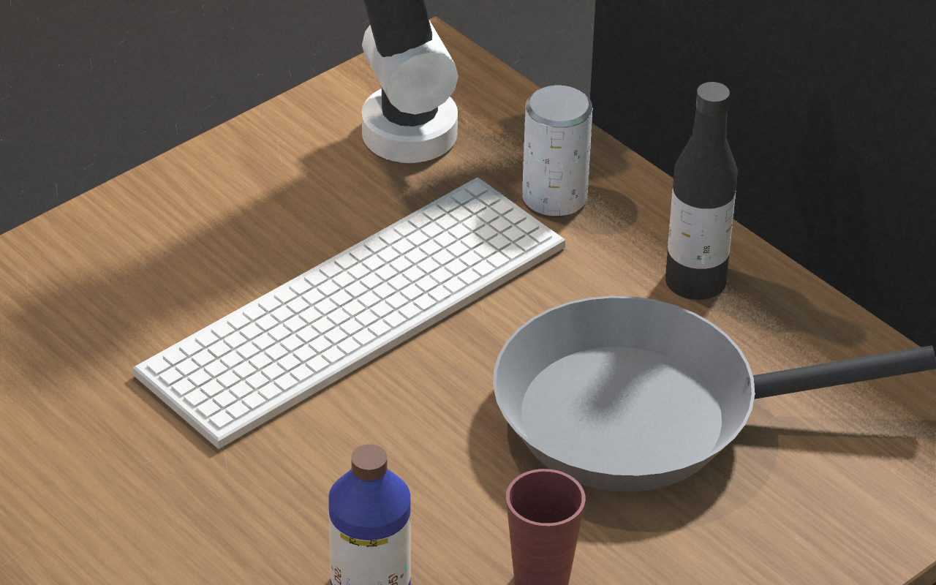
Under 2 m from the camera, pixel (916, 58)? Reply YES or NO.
NO
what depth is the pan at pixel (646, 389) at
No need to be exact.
about 2.6 m
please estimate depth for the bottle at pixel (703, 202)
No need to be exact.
about 2.6 m
